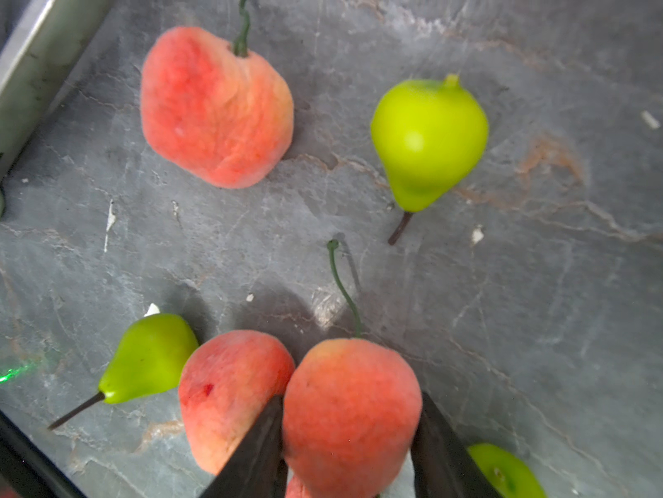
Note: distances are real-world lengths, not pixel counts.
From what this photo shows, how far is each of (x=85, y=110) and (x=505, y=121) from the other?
0.585 feet

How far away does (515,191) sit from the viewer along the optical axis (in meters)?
0.085

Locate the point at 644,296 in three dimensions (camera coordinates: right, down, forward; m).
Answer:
(0.094, 0.013, 0.078)

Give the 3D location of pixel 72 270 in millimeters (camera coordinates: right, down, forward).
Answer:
(-136, 10, 155)

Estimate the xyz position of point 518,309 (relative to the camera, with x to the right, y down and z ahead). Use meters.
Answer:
(0.063, 0.019, 0.090)

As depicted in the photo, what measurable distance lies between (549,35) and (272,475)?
13.9cm

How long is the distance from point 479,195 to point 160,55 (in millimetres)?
97

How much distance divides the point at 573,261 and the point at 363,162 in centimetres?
7.4

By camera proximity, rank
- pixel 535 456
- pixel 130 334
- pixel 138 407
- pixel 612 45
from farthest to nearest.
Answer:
pixel 138 407 > pixel 130 334 > pixel 535 456 > pixel 612 45

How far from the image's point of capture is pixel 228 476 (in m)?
0.063

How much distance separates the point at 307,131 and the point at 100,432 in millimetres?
196

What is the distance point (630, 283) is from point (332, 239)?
95mm

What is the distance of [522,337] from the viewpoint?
0.090 m

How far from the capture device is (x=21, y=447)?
0.632 feet

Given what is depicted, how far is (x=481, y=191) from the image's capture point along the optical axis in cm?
8.8

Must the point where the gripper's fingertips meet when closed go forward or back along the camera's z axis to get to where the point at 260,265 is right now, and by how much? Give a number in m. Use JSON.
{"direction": "forward", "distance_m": 0.024}

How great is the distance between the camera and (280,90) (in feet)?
0.274

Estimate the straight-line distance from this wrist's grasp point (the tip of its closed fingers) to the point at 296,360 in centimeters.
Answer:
3.2

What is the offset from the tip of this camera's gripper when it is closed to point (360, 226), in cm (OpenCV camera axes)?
(0.6, -5.8, 0.8)

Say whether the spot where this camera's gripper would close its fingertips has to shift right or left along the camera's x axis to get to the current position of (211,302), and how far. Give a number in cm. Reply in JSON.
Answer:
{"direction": "left", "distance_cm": 5.8}

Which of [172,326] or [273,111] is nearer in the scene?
[273,111]

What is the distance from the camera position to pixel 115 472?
169 millimetres

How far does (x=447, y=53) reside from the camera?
0.086 metres

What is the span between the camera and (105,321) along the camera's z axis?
0.503 feet

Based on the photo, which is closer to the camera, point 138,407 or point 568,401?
point 568,401

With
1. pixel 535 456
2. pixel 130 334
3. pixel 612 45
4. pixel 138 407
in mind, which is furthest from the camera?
pixel 138 407
